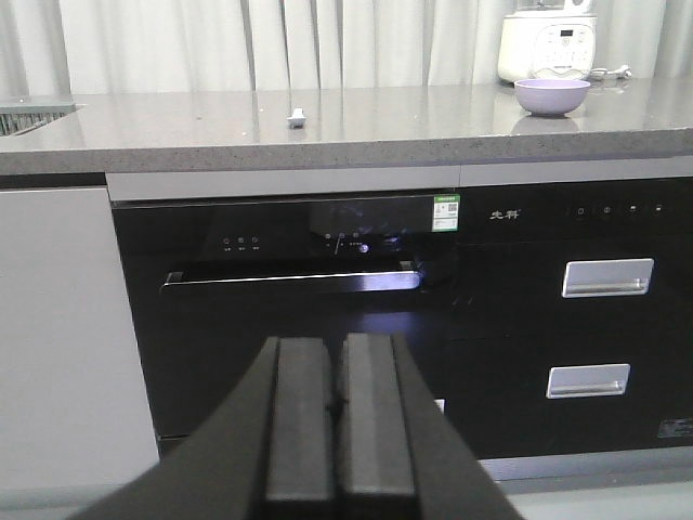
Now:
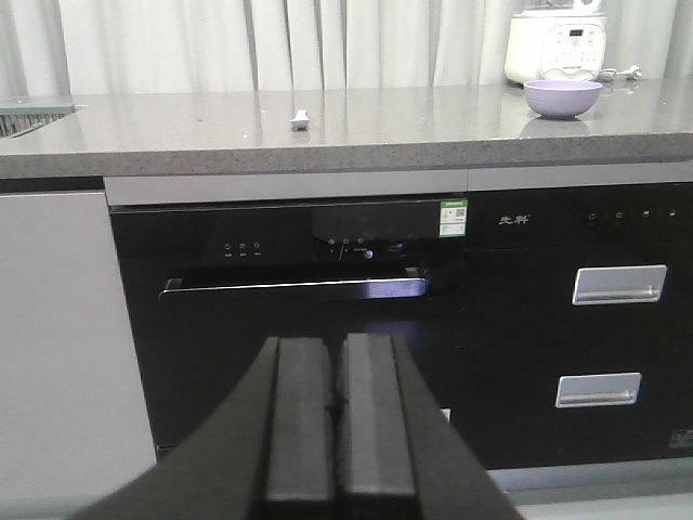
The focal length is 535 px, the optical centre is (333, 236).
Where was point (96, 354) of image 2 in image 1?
[98, 347]
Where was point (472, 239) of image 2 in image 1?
[463, 234]
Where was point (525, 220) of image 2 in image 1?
[516, 215]
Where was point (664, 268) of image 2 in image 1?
[651, 261]
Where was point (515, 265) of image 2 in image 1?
[507, 259]
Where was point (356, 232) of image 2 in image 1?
[352, 226]
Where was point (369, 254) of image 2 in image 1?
[365, 248]
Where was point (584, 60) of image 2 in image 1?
[574, 59]
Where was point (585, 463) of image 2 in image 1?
[576, 453]
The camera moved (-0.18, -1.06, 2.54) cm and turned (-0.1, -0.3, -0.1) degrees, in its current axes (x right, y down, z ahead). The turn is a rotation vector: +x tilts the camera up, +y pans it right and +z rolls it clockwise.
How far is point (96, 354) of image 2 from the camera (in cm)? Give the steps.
In image 1: (98, 347)
Lens distortion: small
Corrected for the turn = (98, 347) rotated by (0.1, 0.3, 0.1) degrees = (101, 345)
Parallax in y = 345 - 354 = -9 px, too small to triangulate
Depth by eye: about 96.7 cm
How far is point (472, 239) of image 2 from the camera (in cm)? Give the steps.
In image 1: (463, 234)
Lens distortion: small
Corrected for the turn = (463, 234) rotated by (0.1, 0.3, 0.1) degrees = (466, 233)
Parallax in x = 466 - 472 = -6 px, too small to triangulate
Depth by eye: about 93.3 cm
